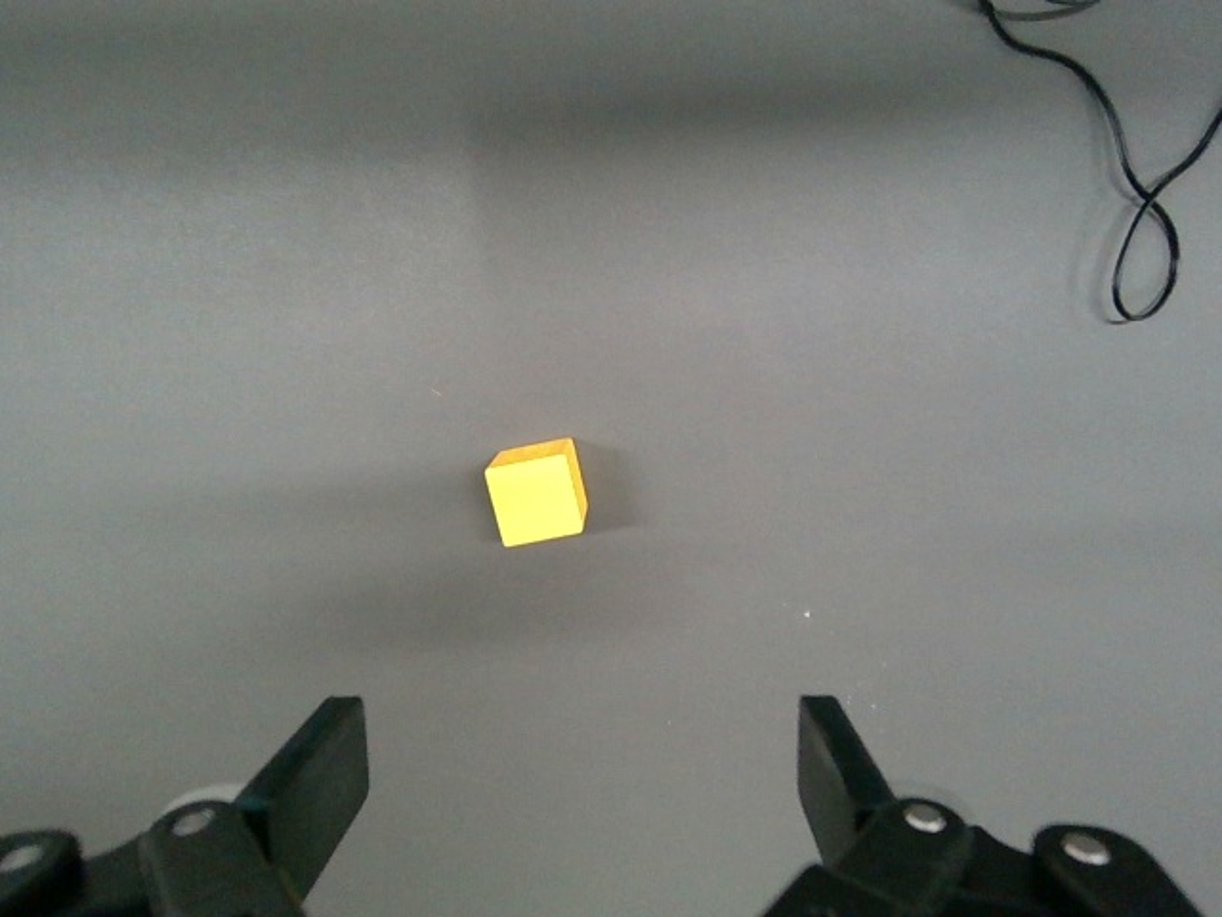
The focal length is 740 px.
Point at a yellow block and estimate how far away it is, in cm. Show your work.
Position in the image: (537, 488)
Edge pixels: (492, 501), (582, 483)
Apparent size = √((582 − 492)² + (501 − 483)²) = 92 px
Actual size ≈ 5.5 cm
Depth = focal length × actual size / apparent size = 740 × 5.5 / 92 = 44.2 cm
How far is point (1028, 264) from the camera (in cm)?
45.5
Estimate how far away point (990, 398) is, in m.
0.47
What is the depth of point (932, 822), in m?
0.10
